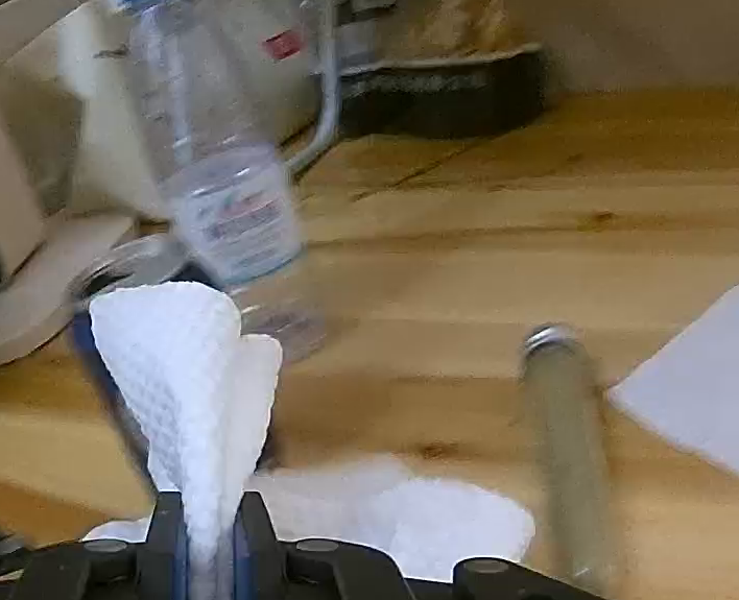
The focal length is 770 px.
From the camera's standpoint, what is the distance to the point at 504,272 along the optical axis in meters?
0.45

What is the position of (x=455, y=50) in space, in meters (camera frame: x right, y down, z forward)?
(0.076, -0.203, 0.613)

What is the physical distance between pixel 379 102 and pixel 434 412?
396 mm

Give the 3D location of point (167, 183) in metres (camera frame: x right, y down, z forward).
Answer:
(-0.098, -0.058, 0.368)

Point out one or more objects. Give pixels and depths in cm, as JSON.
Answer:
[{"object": "metal tube", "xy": [569, 450], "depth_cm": 27.9}, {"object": "white textured cloth", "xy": [198, 377], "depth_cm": 13.3}, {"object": "wooden table", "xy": [522, 210], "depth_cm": 50.6}]

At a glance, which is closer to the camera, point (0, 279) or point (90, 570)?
point (90, 570)

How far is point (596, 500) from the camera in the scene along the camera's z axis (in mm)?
257

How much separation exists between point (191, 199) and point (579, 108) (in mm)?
406

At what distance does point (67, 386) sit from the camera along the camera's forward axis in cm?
44.6

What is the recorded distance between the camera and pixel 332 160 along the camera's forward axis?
0.67m

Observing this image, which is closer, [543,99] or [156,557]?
[156,557]

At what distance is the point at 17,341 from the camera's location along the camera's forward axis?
488 mm

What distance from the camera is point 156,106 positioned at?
1.149 feet

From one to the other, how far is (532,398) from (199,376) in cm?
20.7

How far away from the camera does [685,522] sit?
0.26 meters

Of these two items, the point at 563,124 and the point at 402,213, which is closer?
the point at 402,213

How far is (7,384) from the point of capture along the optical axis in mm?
464

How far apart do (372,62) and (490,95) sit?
11.3 centimetres
